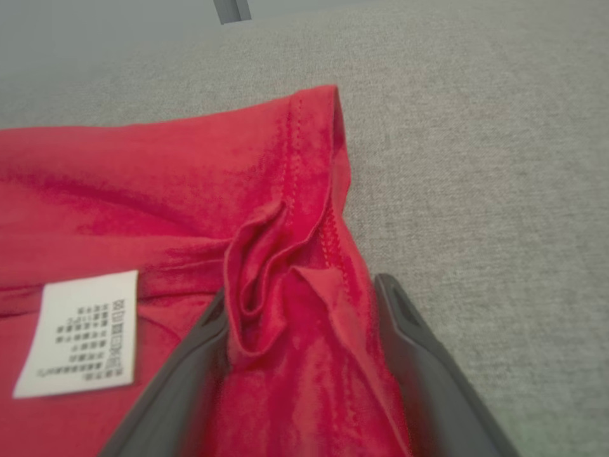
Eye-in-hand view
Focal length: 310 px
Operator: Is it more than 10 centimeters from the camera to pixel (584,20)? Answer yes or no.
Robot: Yes
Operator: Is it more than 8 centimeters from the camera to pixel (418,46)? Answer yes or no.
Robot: Yes
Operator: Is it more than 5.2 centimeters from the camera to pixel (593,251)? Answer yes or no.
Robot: Yes
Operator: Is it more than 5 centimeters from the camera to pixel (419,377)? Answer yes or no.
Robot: Yes
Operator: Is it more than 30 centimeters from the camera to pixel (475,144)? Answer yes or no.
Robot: No
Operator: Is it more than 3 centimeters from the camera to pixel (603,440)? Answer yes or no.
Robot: Yes
